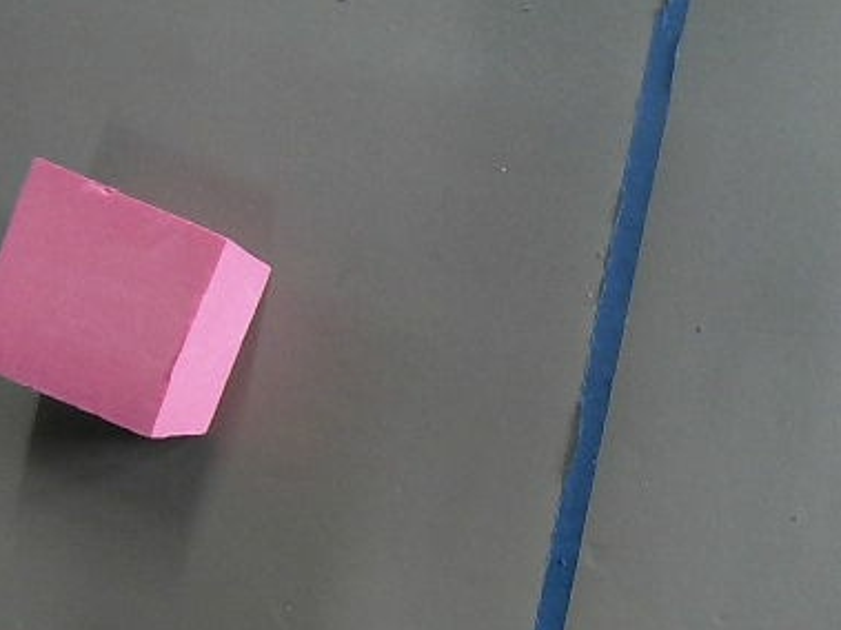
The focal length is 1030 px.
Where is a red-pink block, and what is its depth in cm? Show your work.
Position in the image: (118, 307)
Endpoints: (75, 404), (156, 210)
Apparent size = sqrt((156 - 75)^2 + (404 - 210)^2) = 210 px
Real size: about 6.0 cm
Distance from the camera = focal length * real size / apparent size = 1030 * 6.0 / 210 = 29.4 cm
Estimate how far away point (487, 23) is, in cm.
34.1
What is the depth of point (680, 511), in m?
0.351
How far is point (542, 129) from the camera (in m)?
0.343
